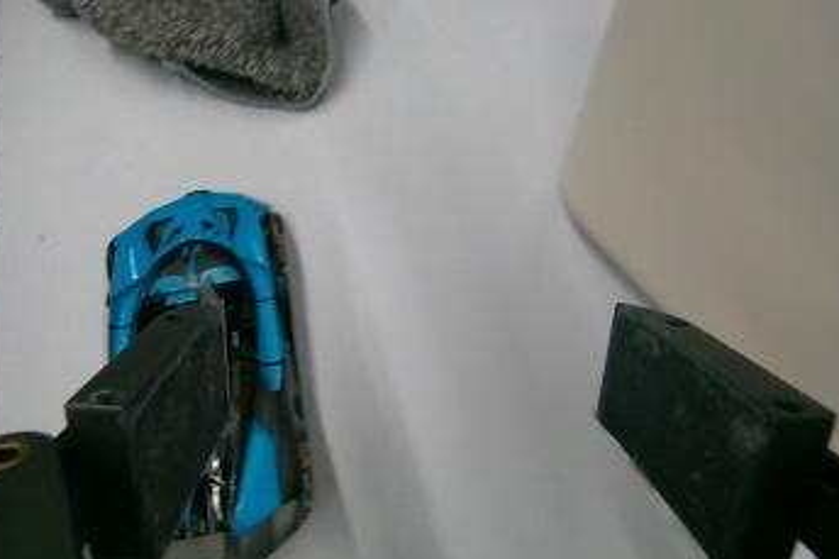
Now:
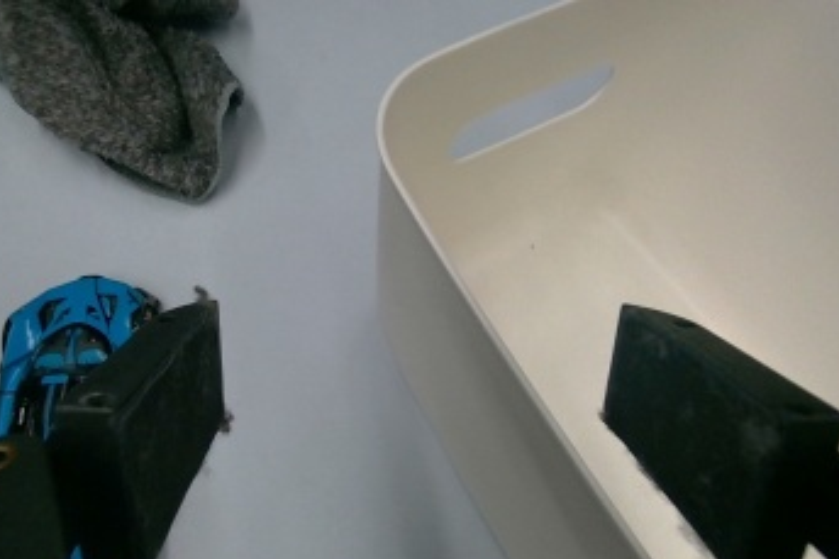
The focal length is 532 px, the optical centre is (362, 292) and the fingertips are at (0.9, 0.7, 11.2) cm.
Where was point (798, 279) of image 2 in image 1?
out of view
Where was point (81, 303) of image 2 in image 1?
[194, 220]
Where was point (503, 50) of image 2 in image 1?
out of view
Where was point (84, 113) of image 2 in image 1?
[167, 12]
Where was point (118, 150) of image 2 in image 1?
[212, 47]
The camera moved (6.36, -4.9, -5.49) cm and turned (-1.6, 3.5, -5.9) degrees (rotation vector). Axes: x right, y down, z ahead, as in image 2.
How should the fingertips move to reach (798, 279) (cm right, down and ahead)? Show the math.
In image 1: out of view, so can't triangulate
Depth ~ 24.4 cm
Right of the camera ~ 20.2 cm
Down from the camera ~ -0.6 cm
From the fingertips = (right, down, depth) - fingertips = (20.2, -0.6, 24.4) - (0.9, 0.7, 11.2) = (19.3, -1.3, 13.2) cm
Is that point where the fingertips would close? no
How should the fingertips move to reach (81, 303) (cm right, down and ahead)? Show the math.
In image 1: (194, 220)
Lens distortion: small
Without the rotation = (194, 220) rotated by (1.6, -3.5, 5.9) degrees = (166, 184)
Disparity in y = 184 - 303 = -119 px
Pixels from centre = 184 - 292 = -108 px
Depth = (focal length * move down - pixels from centre * move ahead) / disparity = (532 * (-4.9) - (-108) * (-5.49)) / (-119) = (-2606.8 - 592.92) / (-119) = -3199.72 / (-119) = 26.9 cm
Right of the camera = (x - centre x) * depth / focal length = (81 - 362) * 26.9 / 532 = -14.2 cm
Down from the camera = (y - centre y) * depth / focal length = (303 - 292) * 26.9 / 532 = 0.6 cm
From the fingertips = (right, down, depth) - fingertips = (-14.2, 0.6, 26.9) - (0.9, 0.7, 11.2) = (-15.1, -0.1, 15.7) cm
Is that point where the fingertips would close? no
